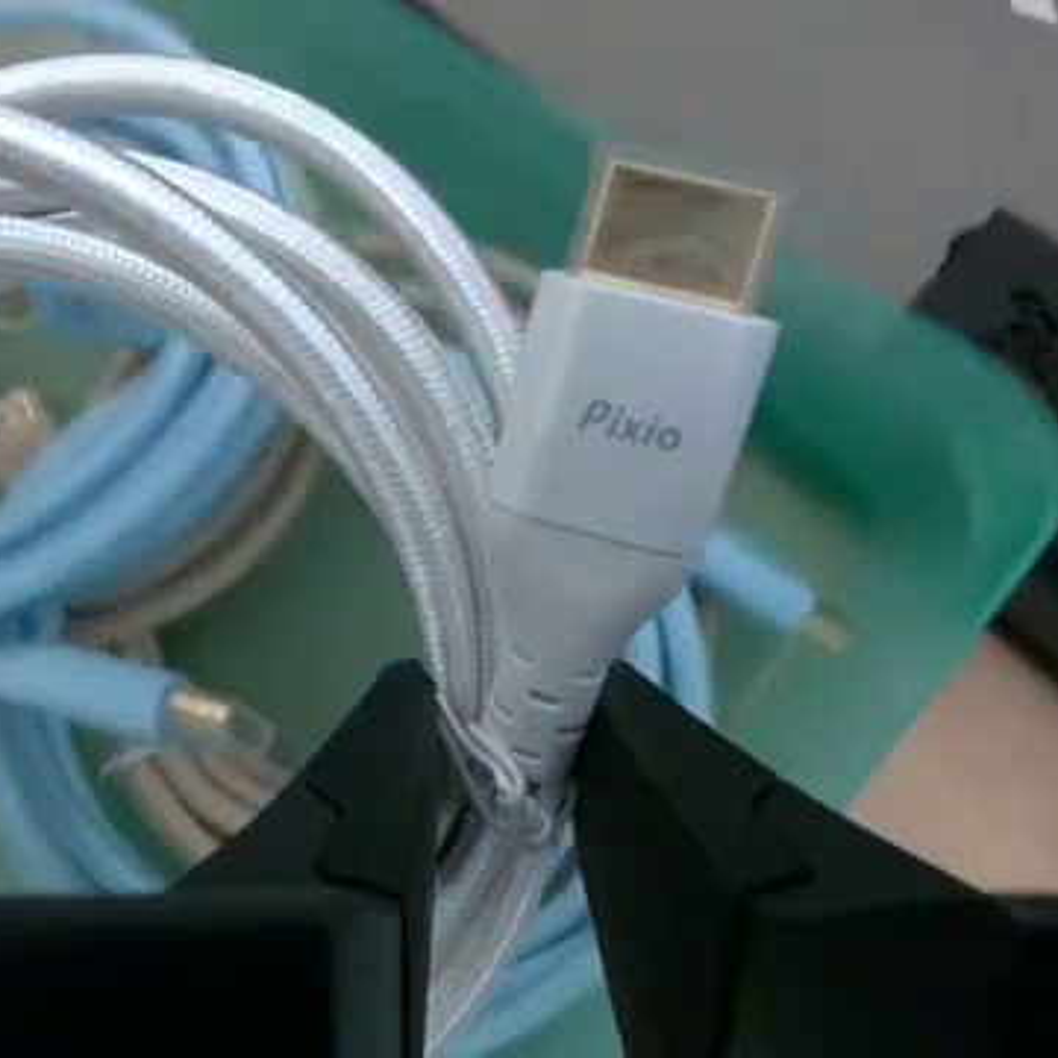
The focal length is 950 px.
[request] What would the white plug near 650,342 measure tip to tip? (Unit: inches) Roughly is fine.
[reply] ~2 inches
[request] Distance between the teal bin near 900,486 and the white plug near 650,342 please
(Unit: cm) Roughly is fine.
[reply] ~14 centimeters
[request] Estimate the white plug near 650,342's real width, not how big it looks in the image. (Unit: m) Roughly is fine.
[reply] ~0.02 meters
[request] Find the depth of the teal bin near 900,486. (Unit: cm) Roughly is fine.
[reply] ~20 centimeters
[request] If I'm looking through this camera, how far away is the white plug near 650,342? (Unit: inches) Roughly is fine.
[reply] ~3 inches
